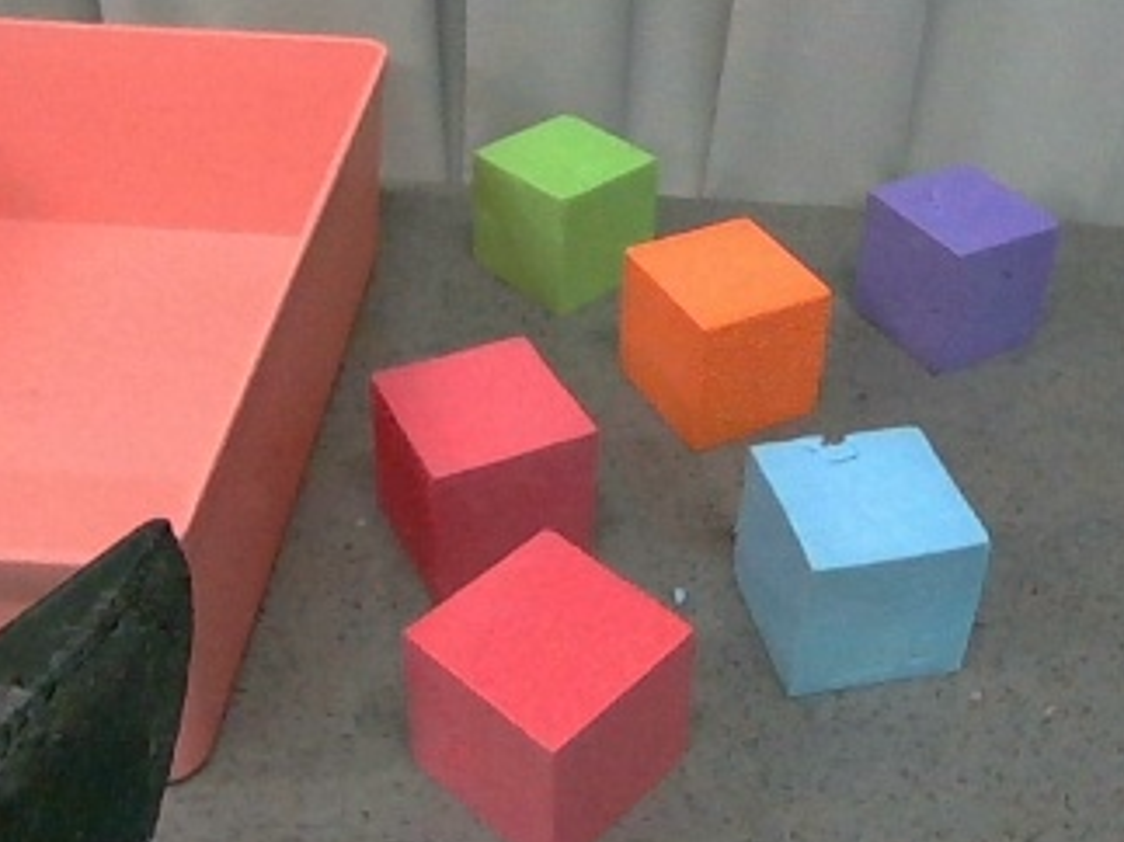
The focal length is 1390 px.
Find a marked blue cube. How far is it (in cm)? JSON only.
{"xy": [861, 547], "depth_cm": 42.2}
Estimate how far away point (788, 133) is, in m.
0.69
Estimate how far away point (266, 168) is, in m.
0.65
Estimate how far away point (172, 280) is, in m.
0.63
